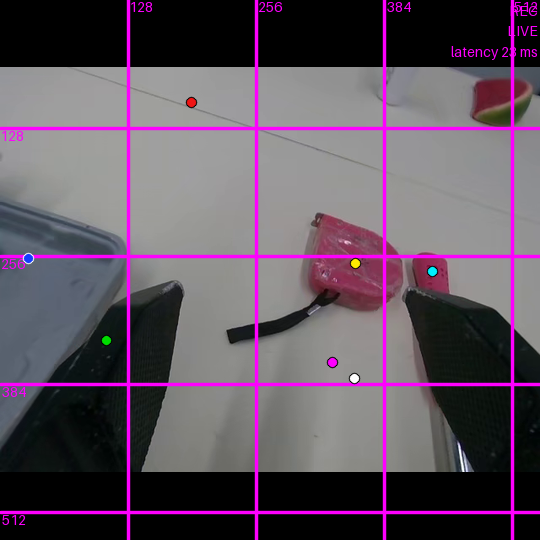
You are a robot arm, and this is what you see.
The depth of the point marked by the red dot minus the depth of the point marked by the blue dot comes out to 143 millimeters.
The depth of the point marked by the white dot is 171 millimeters.
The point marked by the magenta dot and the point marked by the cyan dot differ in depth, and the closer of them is the point marked by the magenta dot.
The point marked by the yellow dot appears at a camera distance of 198 millimeters.
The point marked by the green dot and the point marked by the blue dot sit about 136 millimeters from each other.
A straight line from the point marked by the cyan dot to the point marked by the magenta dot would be 96 millimeters long.
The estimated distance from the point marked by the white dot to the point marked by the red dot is 280 millimeters.
